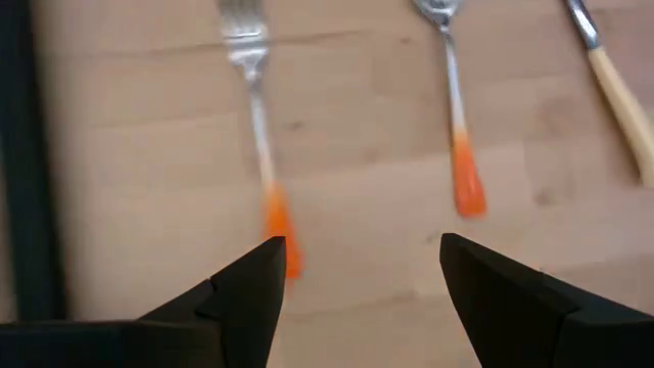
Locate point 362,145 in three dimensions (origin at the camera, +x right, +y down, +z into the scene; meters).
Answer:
(0.023, -0.029, 0.230)

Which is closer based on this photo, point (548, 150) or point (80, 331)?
point (80, 331)

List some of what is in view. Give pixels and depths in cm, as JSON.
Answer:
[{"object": "spoon", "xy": [455, 113], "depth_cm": 23.7}, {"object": "fork", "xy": [261, 153], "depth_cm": 22.1}, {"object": "knife", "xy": [613, 82], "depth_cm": 25.9}]

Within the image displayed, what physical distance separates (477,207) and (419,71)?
107mm

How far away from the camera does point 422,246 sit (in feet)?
0.756

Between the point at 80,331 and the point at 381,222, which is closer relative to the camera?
the point at 80,331

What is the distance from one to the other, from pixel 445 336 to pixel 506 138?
0.150m

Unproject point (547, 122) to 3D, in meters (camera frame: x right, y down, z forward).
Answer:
(0.166, -0.049, 0.249)

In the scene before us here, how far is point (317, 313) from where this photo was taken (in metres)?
0.218

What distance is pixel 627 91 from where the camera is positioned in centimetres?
25.7

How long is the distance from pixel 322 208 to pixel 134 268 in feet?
0.410

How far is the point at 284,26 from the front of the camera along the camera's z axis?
0.754ft

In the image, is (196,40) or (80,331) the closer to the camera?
(80,331)

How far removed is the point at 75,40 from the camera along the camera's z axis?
212 millimetres

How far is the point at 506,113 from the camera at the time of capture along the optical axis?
0.246 m

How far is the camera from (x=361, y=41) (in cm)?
23.6

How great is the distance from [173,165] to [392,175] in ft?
0.482

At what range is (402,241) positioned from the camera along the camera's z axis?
0.751 feet
